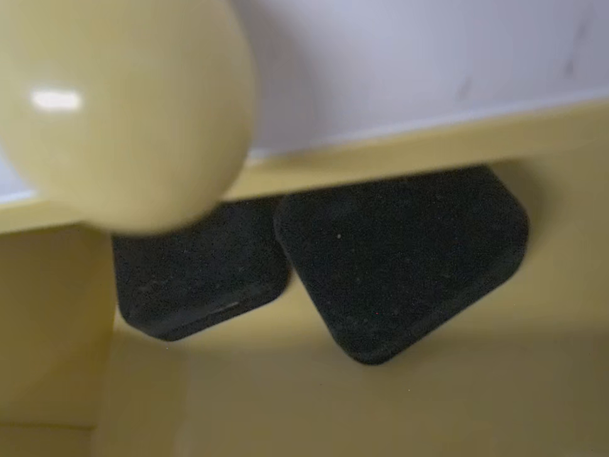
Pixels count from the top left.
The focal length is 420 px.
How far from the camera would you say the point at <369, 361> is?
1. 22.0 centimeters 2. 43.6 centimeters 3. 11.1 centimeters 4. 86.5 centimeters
3
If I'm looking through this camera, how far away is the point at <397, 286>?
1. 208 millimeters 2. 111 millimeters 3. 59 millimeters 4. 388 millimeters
2
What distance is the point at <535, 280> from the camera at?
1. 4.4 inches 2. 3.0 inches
1
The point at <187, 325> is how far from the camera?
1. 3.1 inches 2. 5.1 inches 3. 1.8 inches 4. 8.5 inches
2
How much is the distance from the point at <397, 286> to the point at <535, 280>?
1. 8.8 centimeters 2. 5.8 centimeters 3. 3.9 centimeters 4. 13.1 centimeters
3
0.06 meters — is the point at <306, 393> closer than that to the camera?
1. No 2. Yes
1
